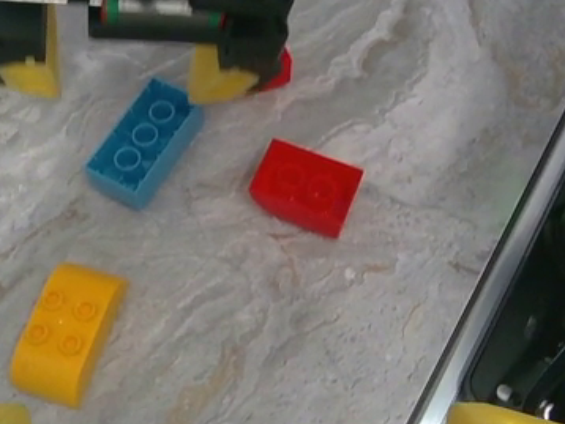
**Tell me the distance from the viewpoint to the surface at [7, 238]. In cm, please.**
30.4cm

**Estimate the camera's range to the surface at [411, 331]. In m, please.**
0.293m

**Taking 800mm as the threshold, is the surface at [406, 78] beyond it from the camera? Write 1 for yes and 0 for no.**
0

